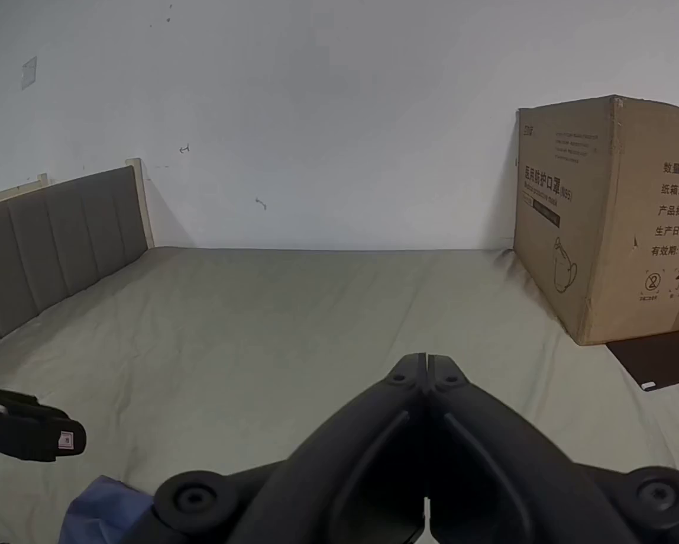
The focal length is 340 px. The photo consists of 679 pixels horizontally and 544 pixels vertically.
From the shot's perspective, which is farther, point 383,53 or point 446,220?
point 446,220

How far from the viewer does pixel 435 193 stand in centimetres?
109.0

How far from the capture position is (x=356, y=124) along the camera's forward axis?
3.452ft

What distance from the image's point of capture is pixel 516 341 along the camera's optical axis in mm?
612

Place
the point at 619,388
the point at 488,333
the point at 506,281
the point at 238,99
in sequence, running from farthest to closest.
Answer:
1. the point at 238,99
2. the point at 506,281
3. the point at 488,333
4. the point at 619,388

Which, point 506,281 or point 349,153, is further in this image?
point 349,153

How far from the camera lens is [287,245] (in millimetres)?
1286

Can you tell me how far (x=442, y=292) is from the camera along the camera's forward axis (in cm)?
84.4

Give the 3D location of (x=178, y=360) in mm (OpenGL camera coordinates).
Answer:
(-341, -190, -657)

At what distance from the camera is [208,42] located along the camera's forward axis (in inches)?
40.82

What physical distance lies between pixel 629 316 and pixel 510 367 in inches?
11.14

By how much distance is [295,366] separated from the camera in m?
0.634

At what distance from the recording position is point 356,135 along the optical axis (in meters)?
1.067

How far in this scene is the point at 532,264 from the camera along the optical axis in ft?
2.886

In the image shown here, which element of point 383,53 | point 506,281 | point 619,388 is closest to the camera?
point 619,388

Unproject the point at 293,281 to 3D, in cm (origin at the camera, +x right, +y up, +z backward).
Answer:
(-13.5, -2.9, -99.0)

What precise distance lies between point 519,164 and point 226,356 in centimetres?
101.5

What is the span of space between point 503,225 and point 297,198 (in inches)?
29.43

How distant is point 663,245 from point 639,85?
0.833 metres

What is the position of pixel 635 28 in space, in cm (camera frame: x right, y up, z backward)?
(102.3, 86.3, -63.8)

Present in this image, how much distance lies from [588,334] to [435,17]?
3.402 feet

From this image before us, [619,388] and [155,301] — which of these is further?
[155,301]

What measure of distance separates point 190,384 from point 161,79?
1.192 m
